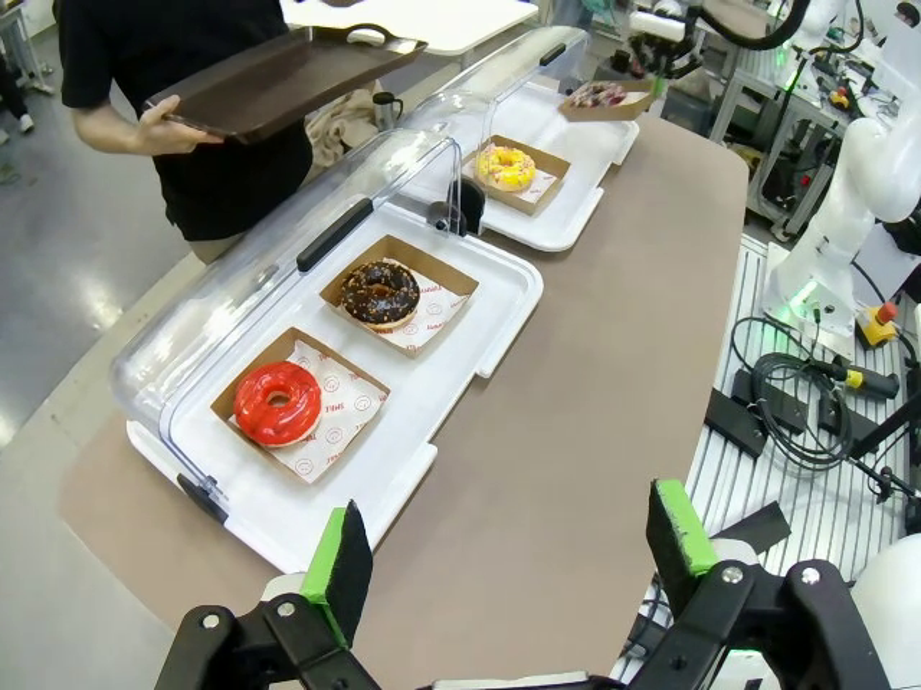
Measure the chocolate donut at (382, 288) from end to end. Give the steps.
Physical size ≈ 9.0 cm
Endpoints: (350, 273), (412, 314)
Size in pixels = √((412 - 350)² + (314 - 273)²) = 74 px
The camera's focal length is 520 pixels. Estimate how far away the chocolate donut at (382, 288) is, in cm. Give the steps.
Depth = focal length × physical size / size in pixels = 520 × 9.0 / 74 = 63.2 cm
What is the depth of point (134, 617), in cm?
106.2
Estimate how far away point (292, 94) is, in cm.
55.7
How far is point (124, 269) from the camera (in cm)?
171.7
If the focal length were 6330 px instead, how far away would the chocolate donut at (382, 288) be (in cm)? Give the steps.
Depth = focal length × physical size / size in pixels = 6330 × 9.0 / 74 = 769.9 cm
